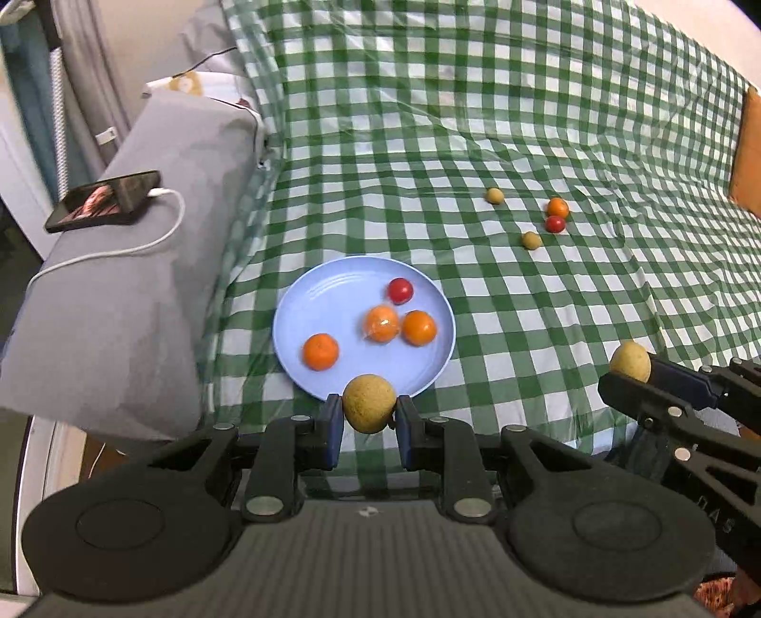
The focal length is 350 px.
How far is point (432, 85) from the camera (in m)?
0.589
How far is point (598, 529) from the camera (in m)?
0.045
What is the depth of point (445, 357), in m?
0.360
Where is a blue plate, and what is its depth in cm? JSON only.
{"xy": [309, 304], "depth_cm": 41.1}
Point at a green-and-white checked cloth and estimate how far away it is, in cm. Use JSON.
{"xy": [476, 119], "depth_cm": 62.9}
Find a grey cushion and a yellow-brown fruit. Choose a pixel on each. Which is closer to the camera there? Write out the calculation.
Grey cushion: pixel (143, 266), depth ≈ 28.2 cm
Yellow-brown fruit: pixel (369, 403), depth ≈ 13.5 cm
Compare the depths: 13.5 < 28.2
Closer: yellow-brown fruit
